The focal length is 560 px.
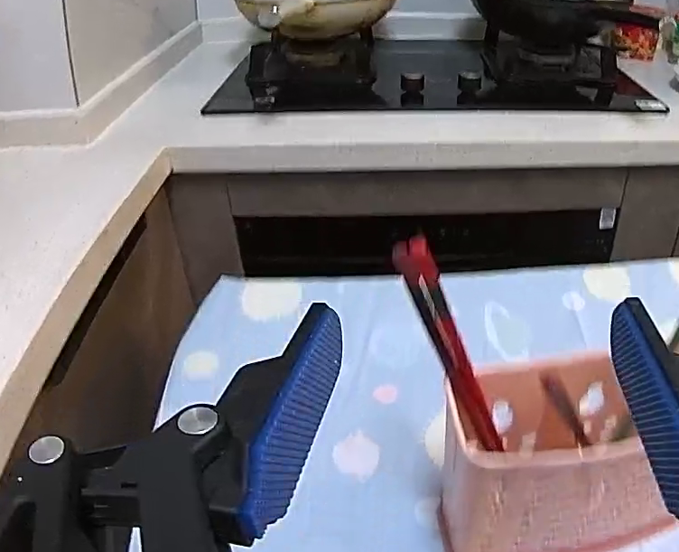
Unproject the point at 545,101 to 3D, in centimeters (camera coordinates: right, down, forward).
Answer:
(32.8, -27.7, 81.4)

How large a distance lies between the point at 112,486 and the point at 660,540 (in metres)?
0.376

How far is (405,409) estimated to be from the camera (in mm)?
441

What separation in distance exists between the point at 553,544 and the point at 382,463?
0.141m

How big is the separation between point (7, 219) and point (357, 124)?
49.9cm

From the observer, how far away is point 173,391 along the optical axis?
473 mm

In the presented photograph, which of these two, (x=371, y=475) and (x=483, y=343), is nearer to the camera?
(x=371, y=475)

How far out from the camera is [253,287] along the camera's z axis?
568 mm

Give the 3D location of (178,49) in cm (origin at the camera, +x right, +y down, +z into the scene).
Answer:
(-35.7, -44.9, 106.7)

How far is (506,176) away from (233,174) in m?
0.389

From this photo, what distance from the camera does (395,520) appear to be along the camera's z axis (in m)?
0.364

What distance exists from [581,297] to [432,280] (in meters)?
0.340

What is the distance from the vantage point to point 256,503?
7.9 cm

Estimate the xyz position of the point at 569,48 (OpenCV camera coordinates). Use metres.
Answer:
(0.419, -0.418, 0.902)

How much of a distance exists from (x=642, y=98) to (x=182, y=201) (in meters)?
0.766

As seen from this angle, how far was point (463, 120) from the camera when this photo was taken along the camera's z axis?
2.500ft

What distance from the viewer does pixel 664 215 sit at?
0.777 meters

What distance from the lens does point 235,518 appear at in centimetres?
7.5

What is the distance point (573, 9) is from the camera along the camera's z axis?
0.759 m

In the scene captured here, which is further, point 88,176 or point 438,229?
point 438,229

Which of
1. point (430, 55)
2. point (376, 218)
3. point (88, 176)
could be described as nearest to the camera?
point (88, 176)

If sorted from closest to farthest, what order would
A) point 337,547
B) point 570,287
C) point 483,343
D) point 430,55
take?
point 337,547 < point 483,343 < point 570,287 < point 430,55

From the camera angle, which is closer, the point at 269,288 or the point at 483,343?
the point at 483,343
